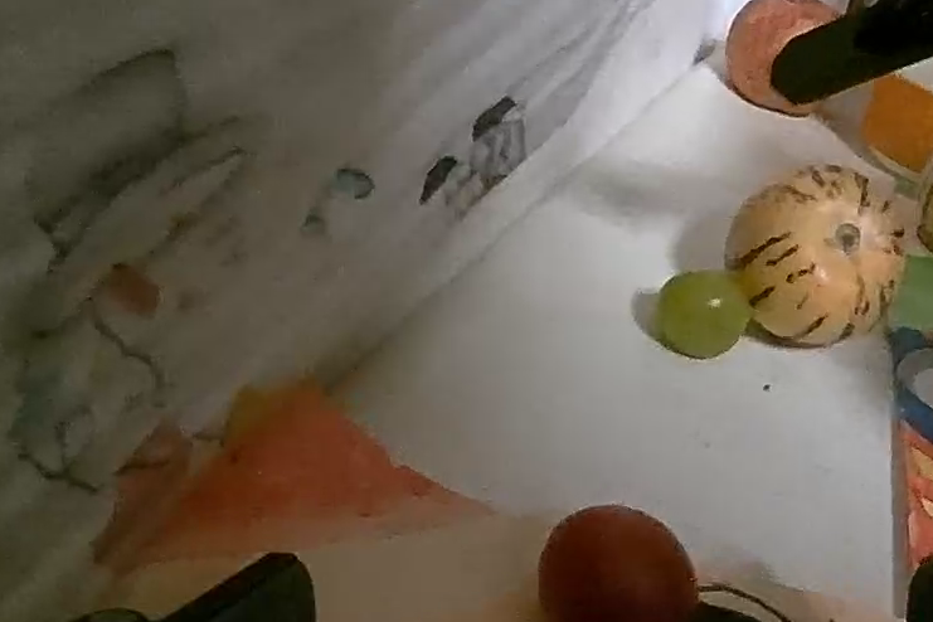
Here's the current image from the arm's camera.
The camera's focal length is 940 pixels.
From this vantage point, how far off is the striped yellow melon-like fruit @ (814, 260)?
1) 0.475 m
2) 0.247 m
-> 2
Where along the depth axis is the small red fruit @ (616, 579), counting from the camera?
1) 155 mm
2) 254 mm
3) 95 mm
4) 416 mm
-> 1
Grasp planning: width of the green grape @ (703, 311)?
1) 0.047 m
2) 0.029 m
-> 2
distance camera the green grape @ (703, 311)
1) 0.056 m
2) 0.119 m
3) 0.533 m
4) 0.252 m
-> 4
